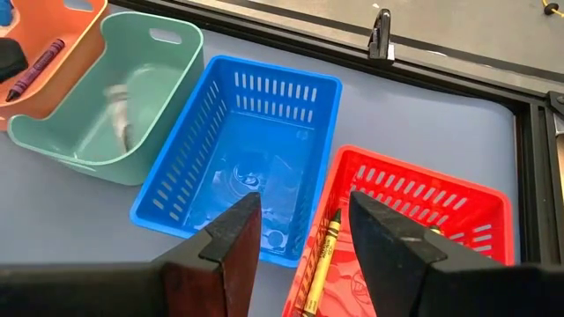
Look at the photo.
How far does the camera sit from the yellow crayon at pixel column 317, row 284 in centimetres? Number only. 19.9
